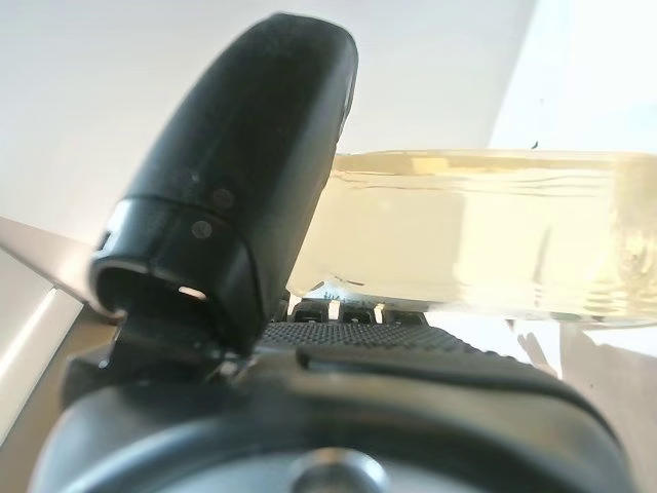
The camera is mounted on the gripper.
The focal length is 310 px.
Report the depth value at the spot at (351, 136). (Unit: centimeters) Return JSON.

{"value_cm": 29.4}

